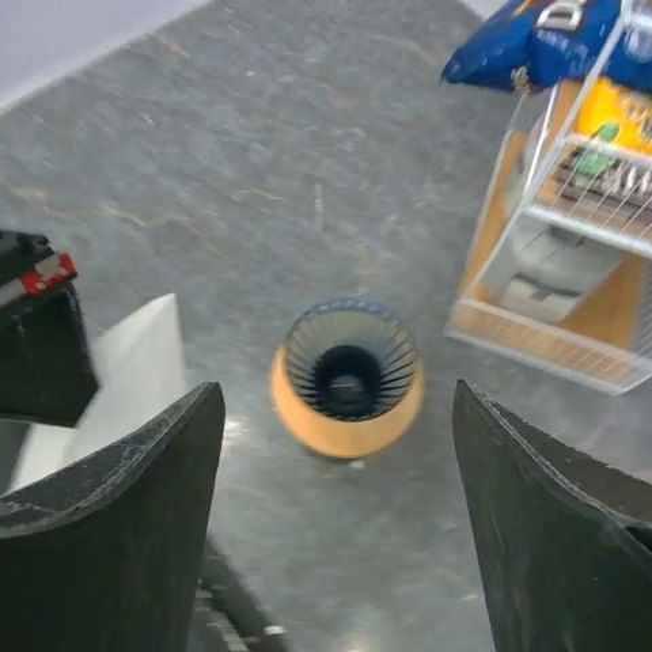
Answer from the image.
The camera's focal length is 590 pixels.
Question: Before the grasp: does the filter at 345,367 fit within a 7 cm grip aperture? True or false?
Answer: False.

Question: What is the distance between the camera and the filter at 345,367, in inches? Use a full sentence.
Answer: The estimated depth of the filter at 345,367 from the camera is 19.1 in.

